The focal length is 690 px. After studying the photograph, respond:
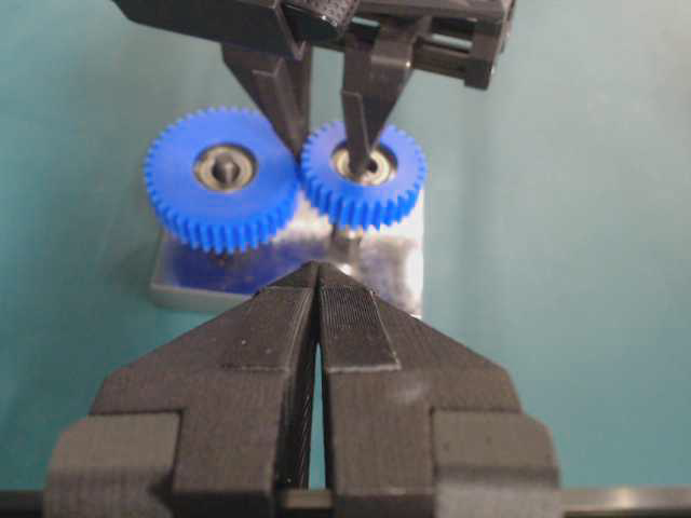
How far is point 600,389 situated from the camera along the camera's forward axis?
368mm

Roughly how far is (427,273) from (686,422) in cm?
15.8

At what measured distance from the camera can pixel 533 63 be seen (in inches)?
19.81

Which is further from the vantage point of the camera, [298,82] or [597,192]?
[597,192]

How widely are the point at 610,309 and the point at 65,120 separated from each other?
13.94 inches

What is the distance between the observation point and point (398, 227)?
0.390 m

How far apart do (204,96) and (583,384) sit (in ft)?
0.971

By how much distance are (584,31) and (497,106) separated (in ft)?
0.386

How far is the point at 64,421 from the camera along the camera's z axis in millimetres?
336

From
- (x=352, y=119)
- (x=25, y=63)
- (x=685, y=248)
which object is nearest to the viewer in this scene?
(x=352, y=119)

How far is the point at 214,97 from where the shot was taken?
0.459 m

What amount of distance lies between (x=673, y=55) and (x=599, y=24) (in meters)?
0.060

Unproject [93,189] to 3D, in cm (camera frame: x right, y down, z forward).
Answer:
(-14.4, -3.9, 41.1)

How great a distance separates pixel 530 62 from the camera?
504mm

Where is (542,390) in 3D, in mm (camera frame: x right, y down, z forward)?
(111, 72, 365)

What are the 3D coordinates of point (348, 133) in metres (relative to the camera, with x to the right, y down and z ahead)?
(0.007, -0.054, 0.305)

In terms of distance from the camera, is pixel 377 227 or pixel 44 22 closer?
pixel 377 227

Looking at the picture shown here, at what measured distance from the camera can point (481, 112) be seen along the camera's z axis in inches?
18.56

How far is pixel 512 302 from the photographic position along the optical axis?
0.392 meters

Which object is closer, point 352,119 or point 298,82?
point 352,119

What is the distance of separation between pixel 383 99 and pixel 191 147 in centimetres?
11.2

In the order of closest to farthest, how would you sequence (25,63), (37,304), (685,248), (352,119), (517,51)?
(352,119) → (37,304) → (685,248) → (25,63) → (517,51)

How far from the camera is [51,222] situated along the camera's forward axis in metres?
0.396
